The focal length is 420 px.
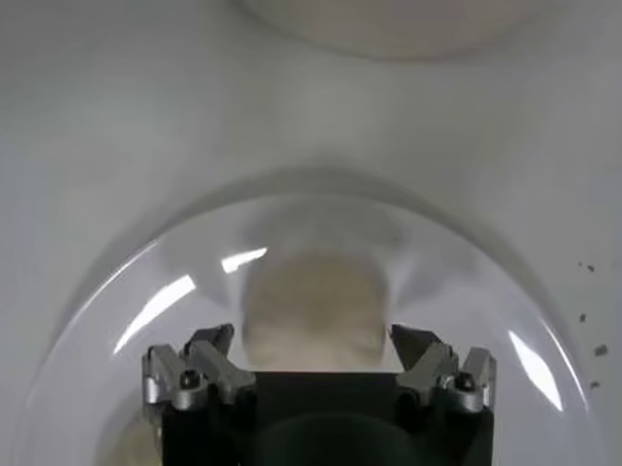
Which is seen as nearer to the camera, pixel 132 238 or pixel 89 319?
pixel 89 319

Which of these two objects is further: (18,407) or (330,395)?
(18,407)

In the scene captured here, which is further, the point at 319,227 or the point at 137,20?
the point at 137,20

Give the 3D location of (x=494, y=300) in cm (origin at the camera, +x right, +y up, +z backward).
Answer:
(10.9, -4.0, -25.1)

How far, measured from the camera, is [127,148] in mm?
258

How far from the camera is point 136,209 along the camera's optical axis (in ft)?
0.835

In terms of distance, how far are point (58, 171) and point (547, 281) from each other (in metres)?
0.314

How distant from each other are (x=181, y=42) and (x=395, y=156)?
15.7cm

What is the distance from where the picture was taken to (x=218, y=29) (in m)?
0.268

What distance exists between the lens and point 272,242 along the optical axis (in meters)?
0.243

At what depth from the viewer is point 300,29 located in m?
0.270

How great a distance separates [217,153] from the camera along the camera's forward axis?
0.853 ft

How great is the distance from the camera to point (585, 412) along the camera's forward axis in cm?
25.0

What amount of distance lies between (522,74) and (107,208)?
0.279 metres

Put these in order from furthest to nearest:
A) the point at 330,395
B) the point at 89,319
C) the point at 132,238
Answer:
the point at 132,238 > the point at 89,319 > the point at 330,395

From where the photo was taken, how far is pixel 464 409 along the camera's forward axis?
0.150m

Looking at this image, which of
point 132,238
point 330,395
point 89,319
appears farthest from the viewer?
point 132,238

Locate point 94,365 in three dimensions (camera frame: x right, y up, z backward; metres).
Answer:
(-0.124, -0.076, -0.230)

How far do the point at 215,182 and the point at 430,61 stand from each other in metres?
0.158

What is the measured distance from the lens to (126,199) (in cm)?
25.5

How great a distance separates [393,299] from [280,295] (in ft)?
0.221

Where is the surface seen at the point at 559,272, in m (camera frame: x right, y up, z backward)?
(0.154, -0.025, -0.263)

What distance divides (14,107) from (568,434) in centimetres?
39.7
